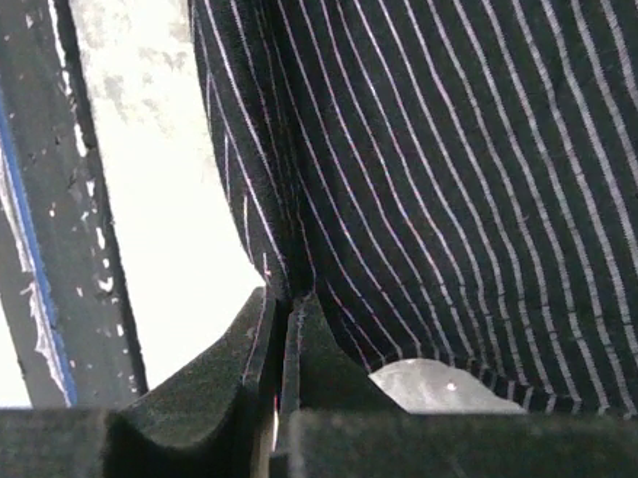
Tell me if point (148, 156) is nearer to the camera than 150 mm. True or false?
False
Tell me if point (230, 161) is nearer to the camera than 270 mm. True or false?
True
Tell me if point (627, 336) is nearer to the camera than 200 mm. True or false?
True
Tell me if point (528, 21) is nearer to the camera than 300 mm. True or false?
True
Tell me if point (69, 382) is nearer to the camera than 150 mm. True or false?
False
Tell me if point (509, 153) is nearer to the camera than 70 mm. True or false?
False
